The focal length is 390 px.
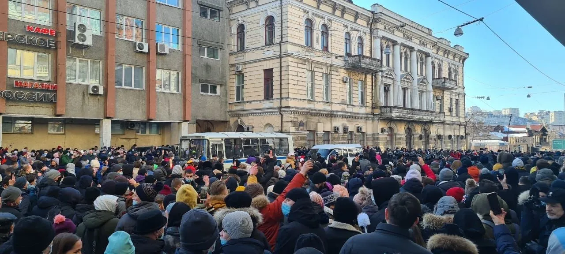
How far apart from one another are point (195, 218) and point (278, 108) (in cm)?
2555

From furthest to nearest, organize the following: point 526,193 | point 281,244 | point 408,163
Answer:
point 408,163
point 526,193
point 281,244

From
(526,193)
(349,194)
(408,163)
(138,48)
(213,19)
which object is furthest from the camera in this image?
(213,19)

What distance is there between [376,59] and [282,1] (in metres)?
10.7

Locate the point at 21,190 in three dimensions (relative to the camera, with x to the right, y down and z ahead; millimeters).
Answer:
(-4585, 1122, 6859)

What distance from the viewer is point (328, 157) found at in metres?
21.2

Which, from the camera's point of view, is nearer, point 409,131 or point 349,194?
point 349,194

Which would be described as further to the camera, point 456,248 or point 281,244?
point 281,244

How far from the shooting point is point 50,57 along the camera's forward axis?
73.8ft

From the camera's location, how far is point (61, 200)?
5773mm

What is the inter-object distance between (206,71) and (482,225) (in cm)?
2840

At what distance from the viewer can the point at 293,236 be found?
400 centimetres

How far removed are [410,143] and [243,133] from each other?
25.4m

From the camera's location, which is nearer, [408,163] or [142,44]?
[408,163]

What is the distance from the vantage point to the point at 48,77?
22.4m

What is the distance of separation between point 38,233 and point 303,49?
27.5 metres

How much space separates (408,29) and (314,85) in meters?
15.6

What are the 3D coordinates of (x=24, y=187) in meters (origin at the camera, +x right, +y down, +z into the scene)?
(-4.71, 1.10, 7.14)

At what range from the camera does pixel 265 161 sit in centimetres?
1198

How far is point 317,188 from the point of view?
6.72 m

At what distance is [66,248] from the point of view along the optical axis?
3.32m

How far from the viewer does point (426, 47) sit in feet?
144

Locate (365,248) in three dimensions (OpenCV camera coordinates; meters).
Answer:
(0.61, 0.89, 2.88)
